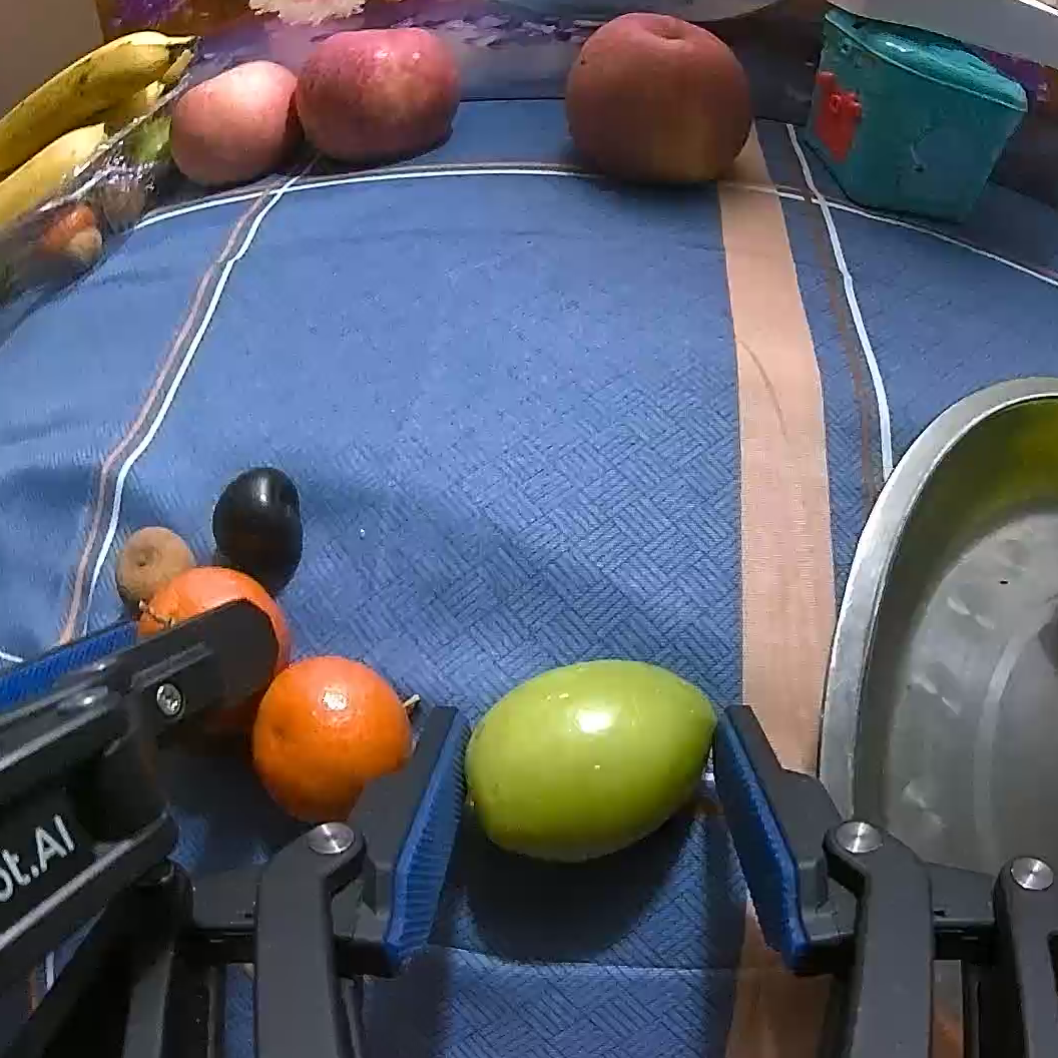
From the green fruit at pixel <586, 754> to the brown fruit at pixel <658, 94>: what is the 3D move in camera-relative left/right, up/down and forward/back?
Right 2.6 cm, up 20.6 cm and forward 7.0 cm.

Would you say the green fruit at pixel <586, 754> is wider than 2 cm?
Yes.

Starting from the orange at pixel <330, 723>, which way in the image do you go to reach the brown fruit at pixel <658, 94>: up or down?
Up.

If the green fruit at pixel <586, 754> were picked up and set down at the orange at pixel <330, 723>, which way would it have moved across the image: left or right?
Left.

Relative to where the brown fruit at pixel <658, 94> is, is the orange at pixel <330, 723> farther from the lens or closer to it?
Closer.

